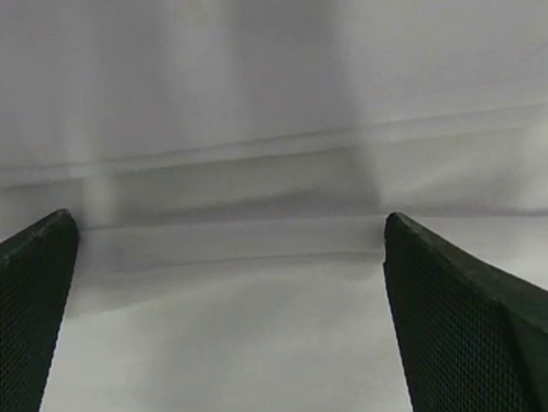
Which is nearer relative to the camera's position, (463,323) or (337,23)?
(463,323)

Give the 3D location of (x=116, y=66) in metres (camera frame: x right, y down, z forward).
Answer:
(-0.036, -0.032, 0.130)

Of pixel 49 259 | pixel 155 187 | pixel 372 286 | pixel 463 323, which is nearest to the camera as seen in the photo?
pixel 463 323

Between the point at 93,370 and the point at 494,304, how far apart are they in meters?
0.122

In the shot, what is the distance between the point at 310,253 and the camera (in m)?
0.162

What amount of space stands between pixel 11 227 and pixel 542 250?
144 mm

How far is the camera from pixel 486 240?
0.169 m

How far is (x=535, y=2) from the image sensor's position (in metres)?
0.136

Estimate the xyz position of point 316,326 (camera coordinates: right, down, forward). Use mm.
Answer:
(12, 34, 175)

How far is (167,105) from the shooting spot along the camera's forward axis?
0.447 ft

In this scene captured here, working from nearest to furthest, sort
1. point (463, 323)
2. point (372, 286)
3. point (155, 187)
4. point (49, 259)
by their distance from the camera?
point (463, 323) → point (49, 259) → point (155, 187) → point (372, 286)

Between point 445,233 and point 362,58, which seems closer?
point 362,58

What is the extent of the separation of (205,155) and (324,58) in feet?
0.120

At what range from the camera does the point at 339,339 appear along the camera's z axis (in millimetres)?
179

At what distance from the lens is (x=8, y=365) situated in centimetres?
10.4

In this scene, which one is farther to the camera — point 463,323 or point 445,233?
point 445,233

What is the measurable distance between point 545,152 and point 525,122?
1.1cm

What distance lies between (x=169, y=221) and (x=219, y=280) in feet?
0.075

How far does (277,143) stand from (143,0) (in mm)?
46

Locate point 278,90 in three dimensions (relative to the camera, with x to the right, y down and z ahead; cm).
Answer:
(0.1, -2.7, 13.8)

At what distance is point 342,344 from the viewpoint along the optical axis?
0.590 feet

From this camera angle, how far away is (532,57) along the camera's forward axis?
0.470 ft

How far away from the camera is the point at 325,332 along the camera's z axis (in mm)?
177
